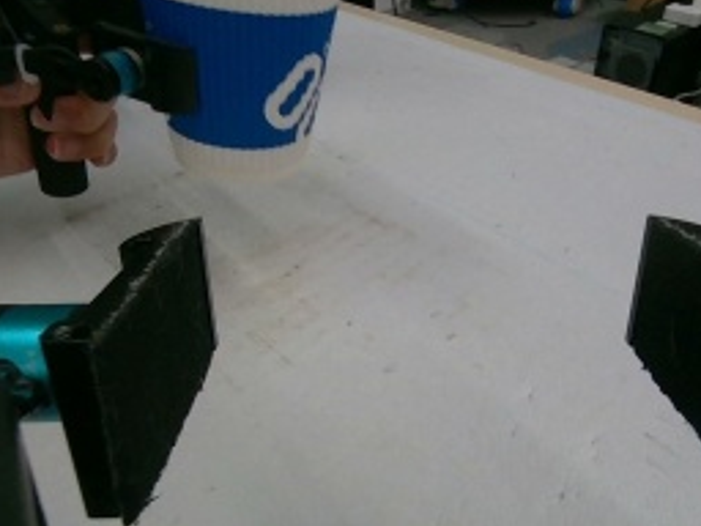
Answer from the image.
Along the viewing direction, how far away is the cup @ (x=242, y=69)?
21.4cm
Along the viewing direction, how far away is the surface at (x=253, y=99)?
22.2cm
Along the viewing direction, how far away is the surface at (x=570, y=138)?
39.1cm
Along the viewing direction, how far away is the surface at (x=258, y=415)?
22.4cm
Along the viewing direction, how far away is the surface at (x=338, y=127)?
41.7cm
